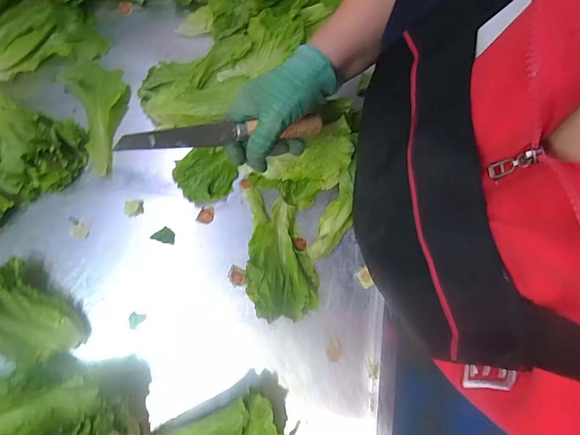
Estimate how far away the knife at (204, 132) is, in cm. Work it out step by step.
Opposite edges: (116, 143), (322, 125)
Actual span parallel to the image plane ~ 20.1 cm
Span in the image = sqrt((322 - 116)**2 + (143 - 125)**2) = 207 px
Focal length ~ 390 px
Distance from the camera = focal length * actual span / span in the image = 390 * 20.1 / 207 = 37.9 cm
